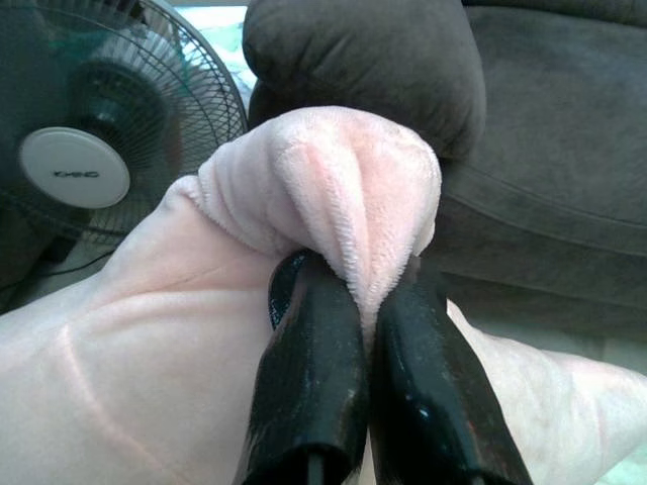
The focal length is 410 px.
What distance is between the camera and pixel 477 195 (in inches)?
18.37

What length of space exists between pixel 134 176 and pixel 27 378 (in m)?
0.365

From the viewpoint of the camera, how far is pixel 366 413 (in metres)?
0.058

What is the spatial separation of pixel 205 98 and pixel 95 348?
0.347 metres

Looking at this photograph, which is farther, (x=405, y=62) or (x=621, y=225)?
(x=621, y=225)

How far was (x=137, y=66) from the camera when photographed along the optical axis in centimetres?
39.4

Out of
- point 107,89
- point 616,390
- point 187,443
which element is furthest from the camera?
point 107,89

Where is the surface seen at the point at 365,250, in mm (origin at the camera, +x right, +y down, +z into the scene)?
(7, 2, 73)

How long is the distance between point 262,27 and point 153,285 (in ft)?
0.936

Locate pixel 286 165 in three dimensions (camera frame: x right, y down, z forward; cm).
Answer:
(-0.8, -1.4, 7.9)

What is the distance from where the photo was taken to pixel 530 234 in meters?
0.482

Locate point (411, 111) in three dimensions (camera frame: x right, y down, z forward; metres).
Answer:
(0.076, -0.112, 0.366)

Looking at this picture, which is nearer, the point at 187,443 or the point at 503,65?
the point at 187,443

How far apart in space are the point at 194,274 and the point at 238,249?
0.053ft

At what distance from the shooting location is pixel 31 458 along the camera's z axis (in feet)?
0.369

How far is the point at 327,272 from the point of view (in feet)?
0.246

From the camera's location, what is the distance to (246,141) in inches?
3.93

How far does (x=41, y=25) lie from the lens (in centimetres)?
36.3

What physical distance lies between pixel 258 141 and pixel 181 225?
1.75 inches

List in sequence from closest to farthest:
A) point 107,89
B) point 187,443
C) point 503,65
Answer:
point 187,443
point 107,89
point 503,65

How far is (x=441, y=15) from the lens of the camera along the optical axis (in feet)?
1.378

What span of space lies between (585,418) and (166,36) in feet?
1.394

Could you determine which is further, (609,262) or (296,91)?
(609,262)
